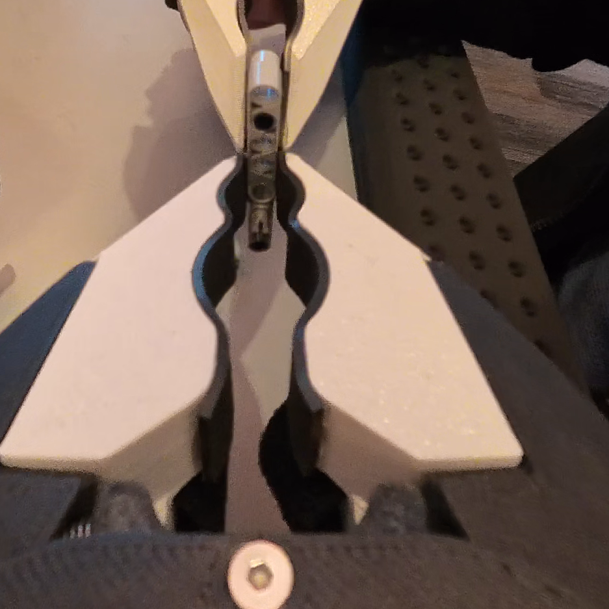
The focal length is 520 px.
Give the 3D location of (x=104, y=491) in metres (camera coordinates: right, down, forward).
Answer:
(-0.023, 0.020, 0.063)

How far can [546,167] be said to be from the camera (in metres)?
0.318

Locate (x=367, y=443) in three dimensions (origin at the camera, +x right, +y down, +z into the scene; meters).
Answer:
(0.008, 0.016, 0.070)

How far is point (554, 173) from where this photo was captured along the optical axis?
31.0 cm

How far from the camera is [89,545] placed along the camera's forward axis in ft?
0.180

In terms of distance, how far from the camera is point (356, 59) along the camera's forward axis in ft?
1.034

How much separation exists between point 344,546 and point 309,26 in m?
0.129

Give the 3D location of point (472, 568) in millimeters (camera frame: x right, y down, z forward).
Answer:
(16, 24, 56)

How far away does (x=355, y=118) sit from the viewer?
0.987 feet

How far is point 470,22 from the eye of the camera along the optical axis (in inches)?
12.82

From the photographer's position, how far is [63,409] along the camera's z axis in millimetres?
70

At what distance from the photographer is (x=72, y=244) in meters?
0.217

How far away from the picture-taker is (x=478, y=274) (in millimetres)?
265
